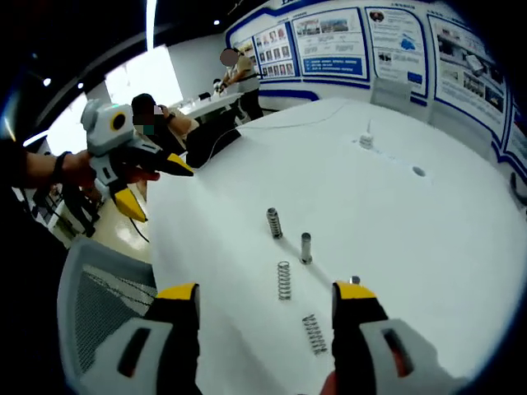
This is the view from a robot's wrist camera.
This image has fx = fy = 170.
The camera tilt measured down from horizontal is 41°.
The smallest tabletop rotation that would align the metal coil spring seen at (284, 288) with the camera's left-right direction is 87°.
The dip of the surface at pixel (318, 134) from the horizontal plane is 0°.
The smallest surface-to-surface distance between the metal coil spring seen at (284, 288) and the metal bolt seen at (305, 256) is 17mm.
